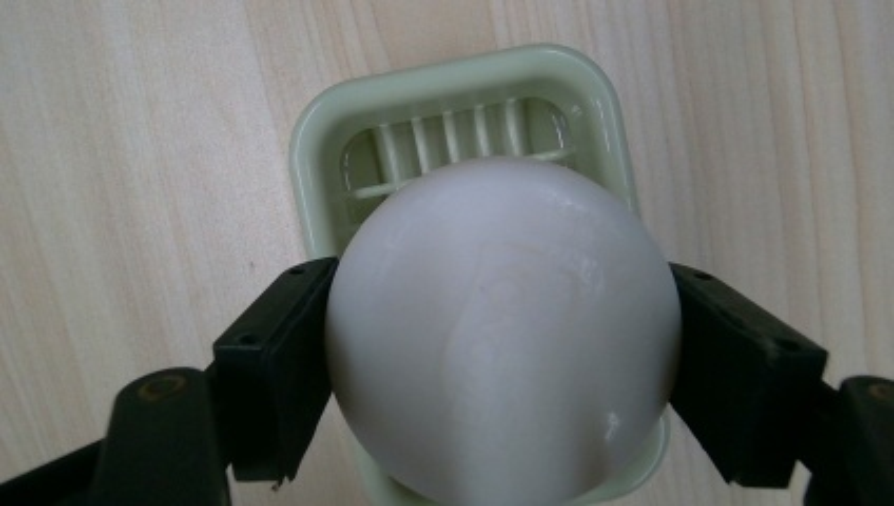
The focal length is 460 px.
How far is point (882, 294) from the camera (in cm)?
15.1
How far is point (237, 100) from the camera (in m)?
0.141
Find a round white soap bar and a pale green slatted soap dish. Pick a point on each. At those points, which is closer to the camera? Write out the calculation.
Round white soap bar: at (504, 315), depth ≈ 7.1 cm
Pale green slatted soap dish: at (500, 100), depth ≈ 11.8 cm
Depths: 7.1 < 11.8
Closer: round white soap bar
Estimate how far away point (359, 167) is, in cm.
13.3
